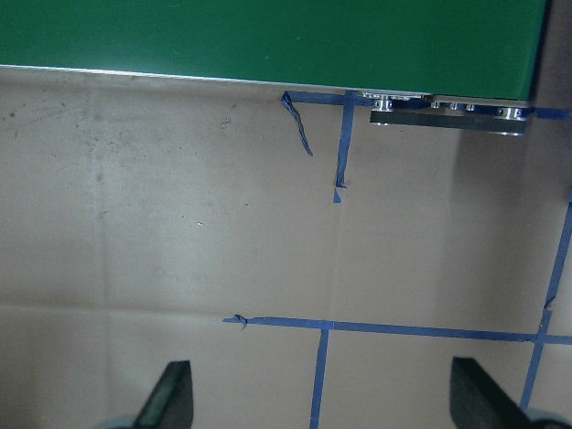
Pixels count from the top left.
- I'm wondering how far the point at (294, 185) is from the point at (15, 380).
1: 19.1 centimetres
2: 40.0 centimetres
- 2
- From where the camera is, is the point at (15, 380) the more distant one compared to the point at (57, 135)?
1: Yes
2: No
- 1
- depth from camera for the point at (373, 159)
1: 42.2 centimetres
2: 64.0 centimetres
- 1
- Which has the larger depth value, the point at (335, 178) or the point at (120, 54)?
1: the point at (335, 178)
2: the point at (120, 54)
- 1
- Pick the nearer of the point at (294, 185) and the point at (500, 70).
1: the point at (294, 185)
2: the point at (500, 70)
- 2
- What is the distance between the point at (335, 178) and the point at (373, 159), measured point to point?
1: 16.2 centimetres
2: 10.4 centimetres
3: 6.6 centimetres
4: 4.2 centimetres
- 4
- Distance between the point at (500, 70) and the point at (57, 135) please
1: 66.5 centimetres
2: 40.6 centimetres
- 2
